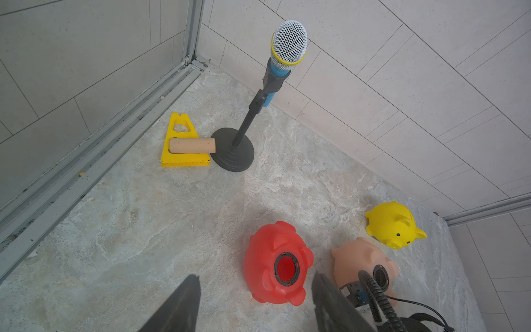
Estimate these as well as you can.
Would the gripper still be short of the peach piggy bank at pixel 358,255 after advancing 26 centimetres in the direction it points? nope
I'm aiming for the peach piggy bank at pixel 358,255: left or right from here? right
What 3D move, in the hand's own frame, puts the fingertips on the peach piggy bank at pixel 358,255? right 20.0 centimetres, down 21.0 centimetres and forward 19.6 centimetres
